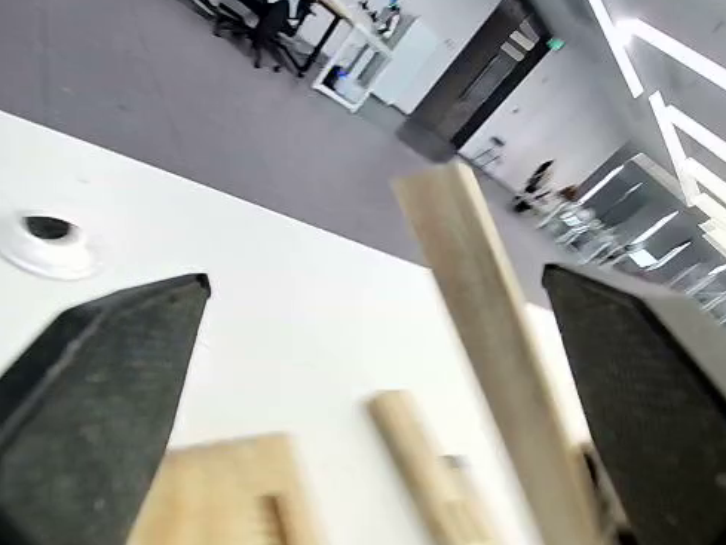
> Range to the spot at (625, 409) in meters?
0.072 meters.
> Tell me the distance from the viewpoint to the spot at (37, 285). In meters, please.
0.273 meters.
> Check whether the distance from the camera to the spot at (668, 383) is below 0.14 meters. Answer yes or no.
Yes.
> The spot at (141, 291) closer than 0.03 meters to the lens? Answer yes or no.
No.
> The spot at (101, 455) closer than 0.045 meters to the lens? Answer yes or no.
No.
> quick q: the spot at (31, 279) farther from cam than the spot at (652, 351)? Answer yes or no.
Yes.
